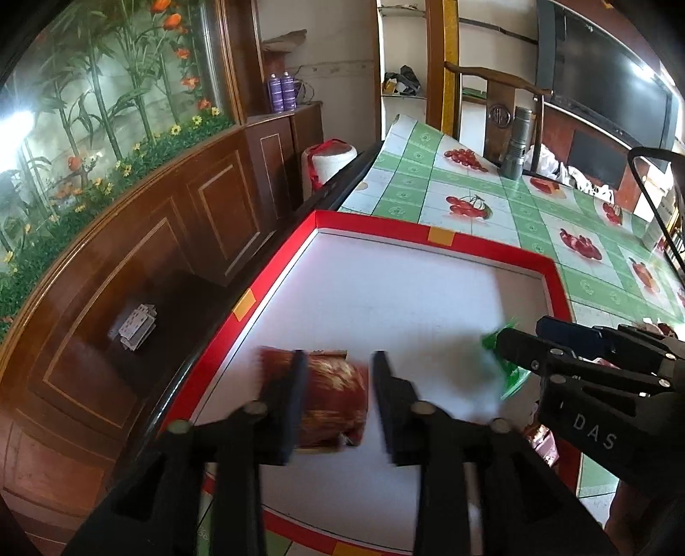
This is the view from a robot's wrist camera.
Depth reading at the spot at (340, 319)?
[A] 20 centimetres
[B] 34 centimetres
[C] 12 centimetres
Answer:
A
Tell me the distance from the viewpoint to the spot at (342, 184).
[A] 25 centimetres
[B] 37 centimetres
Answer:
B
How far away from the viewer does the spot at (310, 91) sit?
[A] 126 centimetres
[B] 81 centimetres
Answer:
A
